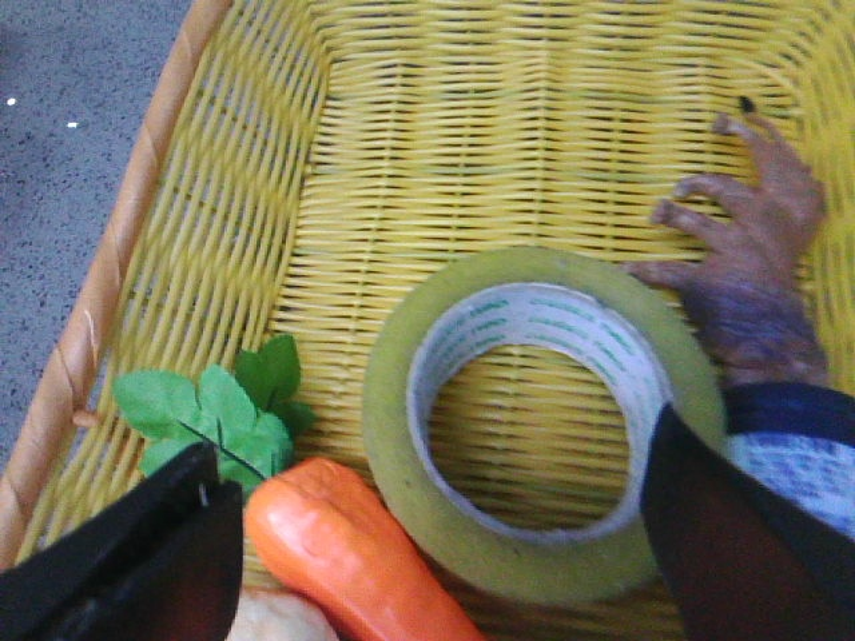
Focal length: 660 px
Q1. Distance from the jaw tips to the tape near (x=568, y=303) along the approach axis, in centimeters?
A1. About 11.8cm.

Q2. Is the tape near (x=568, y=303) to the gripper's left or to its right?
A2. The answer is right.

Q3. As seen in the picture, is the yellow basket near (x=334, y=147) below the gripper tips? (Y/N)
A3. N.

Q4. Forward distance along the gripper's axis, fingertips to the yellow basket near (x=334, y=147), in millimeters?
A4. The yellow basket near (x=334, y=147): 228mm.

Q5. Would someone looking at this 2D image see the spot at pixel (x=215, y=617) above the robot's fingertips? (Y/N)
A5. N.

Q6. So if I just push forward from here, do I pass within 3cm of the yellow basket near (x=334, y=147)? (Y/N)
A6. N.

